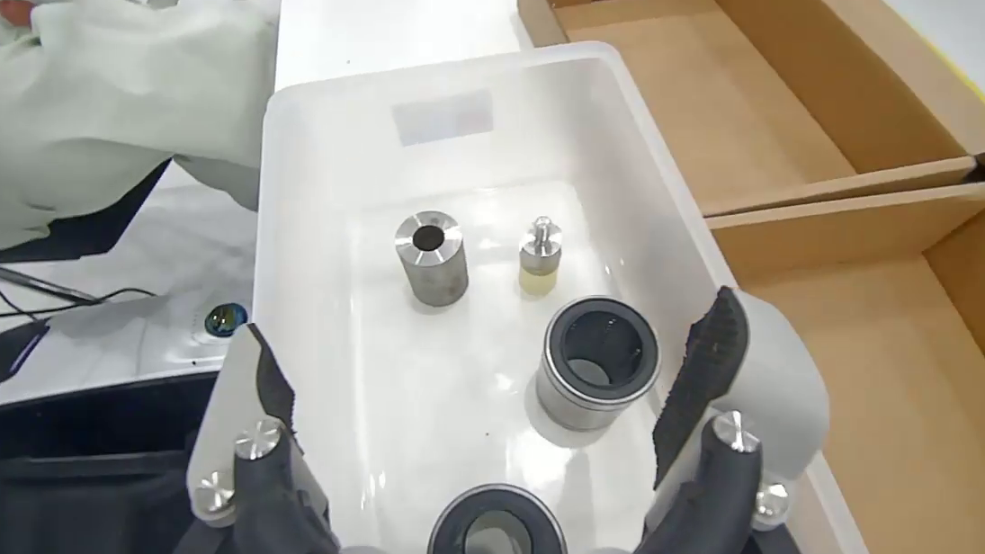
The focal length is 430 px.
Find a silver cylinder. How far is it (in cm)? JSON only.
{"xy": [431, 257], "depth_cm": 23.3}
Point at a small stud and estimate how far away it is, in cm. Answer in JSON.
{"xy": [538, 257], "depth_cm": 24.0}
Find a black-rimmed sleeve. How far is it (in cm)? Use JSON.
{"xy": [599, 364], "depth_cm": 24.9}
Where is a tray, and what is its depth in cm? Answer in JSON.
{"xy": [447, 73], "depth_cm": 23.3}
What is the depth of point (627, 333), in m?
0.201
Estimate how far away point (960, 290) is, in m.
0.269
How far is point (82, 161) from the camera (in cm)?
30.0
